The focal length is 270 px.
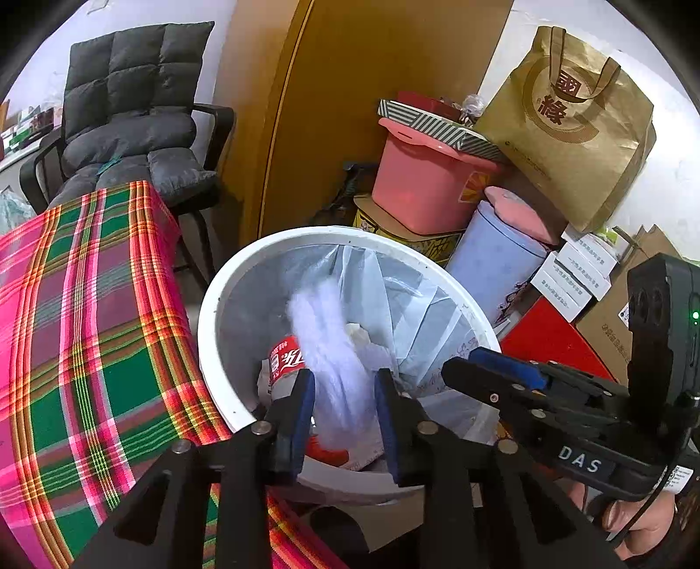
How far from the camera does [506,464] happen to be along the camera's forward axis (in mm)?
56

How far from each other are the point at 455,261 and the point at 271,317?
46.1cm

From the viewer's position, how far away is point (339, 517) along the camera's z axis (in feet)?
1.48

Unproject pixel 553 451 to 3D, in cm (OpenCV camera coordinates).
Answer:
(7.8, 5.5, 6.8)

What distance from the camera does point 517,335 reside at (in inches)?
19.21

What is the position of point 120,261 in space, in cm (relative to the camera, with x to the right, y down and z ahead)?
(-19.7, -3.9, 16.9)

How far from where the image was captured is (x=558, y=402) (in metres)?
0.09

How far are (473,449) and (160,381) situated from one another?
0.16 meters

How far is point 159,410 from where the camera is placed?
11.4 cm

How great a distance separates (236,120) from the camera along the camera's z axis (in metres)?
0.50

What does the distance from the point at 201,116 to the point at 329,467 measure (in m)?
0.96

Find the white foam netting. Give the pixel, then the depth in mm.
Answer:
[326,350], 129 mm

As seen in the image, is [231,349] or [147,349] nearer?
[147,349]

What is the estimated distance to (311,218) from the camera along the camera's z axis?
0.62 m

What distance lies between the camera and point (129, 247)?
0.597 feet

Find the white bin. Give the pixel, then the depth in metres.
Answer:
(245, 263), 0.204 metres

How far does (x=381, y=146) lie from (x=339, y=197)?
0.527 feet

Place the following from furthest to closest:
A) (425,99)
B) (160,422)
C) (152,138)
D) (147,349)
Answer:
1. (152,138)
2. (425,99)
3. (147,349)
4. (160,422)

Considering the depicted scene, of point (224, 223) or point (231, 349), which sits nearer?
point (231, 349)
